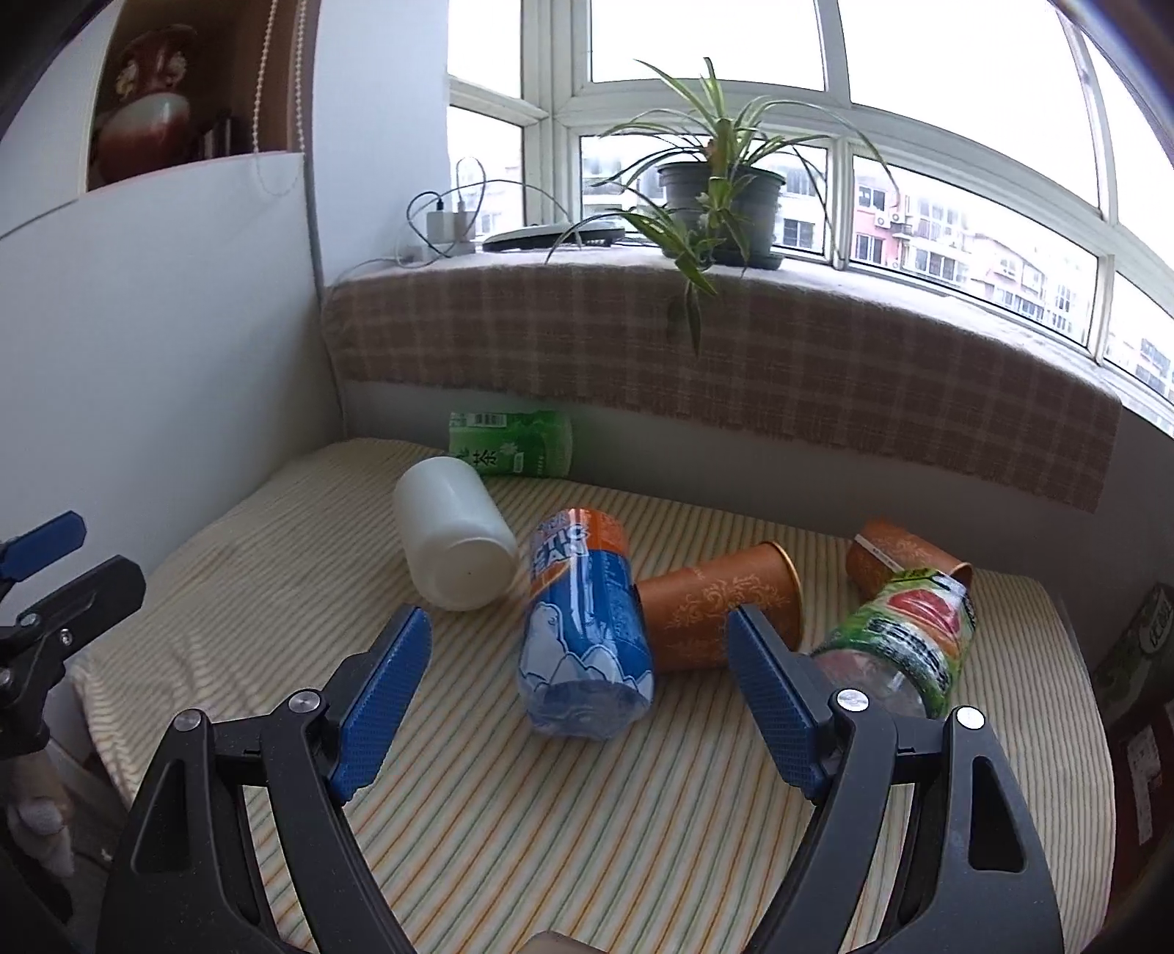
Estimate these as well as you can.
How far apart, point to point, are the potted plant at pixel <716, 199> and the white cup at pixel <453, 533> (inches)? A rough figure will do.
12in

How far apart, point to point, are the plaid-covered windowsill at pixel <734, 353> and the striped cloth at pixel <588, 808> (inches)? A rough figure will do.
13in

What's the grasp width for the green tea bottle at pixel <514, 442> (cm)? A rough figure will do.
6cm

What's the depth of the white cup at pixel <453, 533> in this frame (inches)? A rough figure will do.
10in

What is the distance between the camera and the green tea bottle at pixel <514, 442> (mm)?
400mm

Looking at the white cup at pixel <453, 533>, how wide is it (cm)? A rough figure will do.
7cm

